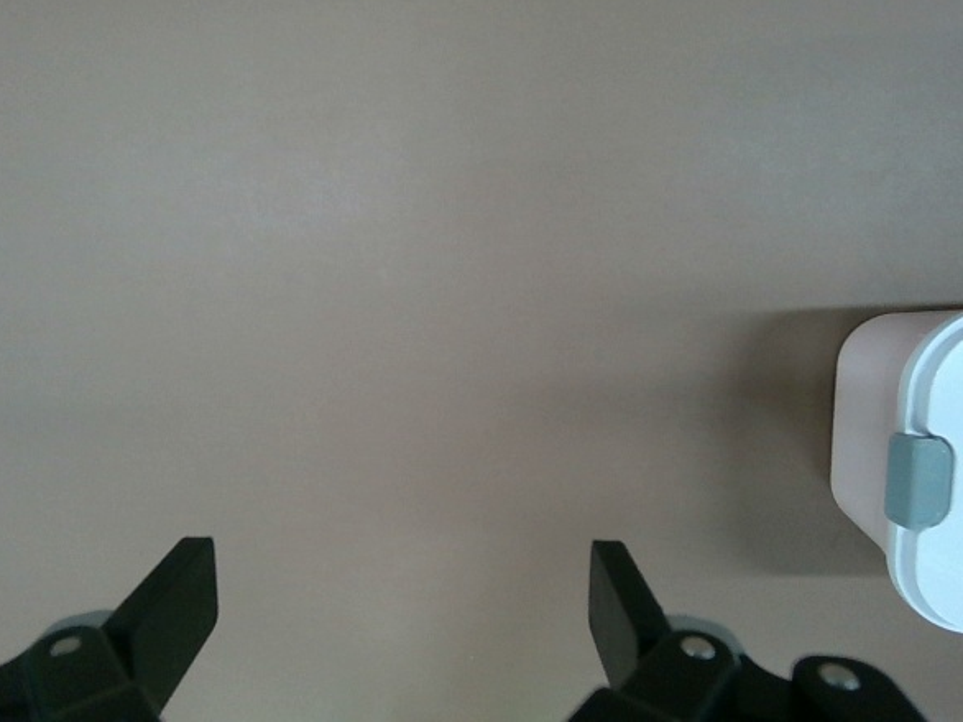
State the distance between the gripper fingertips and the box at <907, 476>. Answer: 420 mm
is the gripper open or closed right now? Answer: it's open
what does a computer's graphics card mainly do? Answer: renders images for the display
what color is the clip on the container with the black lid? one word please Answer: gray, though the lid is white
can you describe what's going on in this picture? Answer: a black two-fingered gripper reaches in from the bottom over a plain, grayish-beige surface. on the right, partly cut off by the edge, there's a pale container with a white lid and a gray-blue clip, casting a soft shadow to its left. the rest of the surface is empty.
